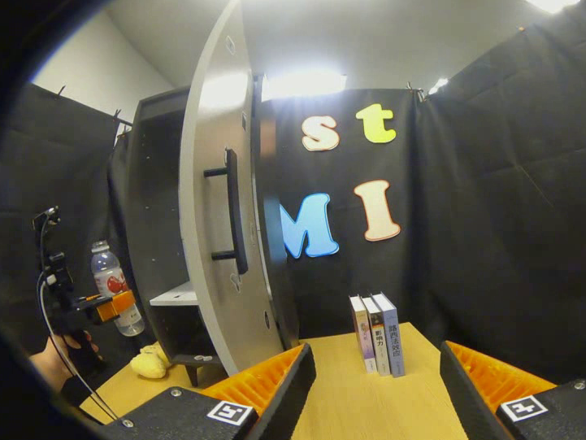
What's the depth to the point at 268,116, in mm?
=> 692mm
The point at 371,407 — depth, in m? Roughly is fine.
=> 0.44m
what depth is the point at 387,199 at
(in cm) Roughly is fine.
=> 107cm
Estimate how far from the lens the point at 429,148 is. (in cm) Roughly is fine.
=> 100cm
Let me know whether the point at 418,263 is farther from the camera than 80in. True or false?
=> False
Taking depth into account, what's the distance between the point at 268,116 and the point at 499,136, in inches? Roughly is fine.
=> 29in
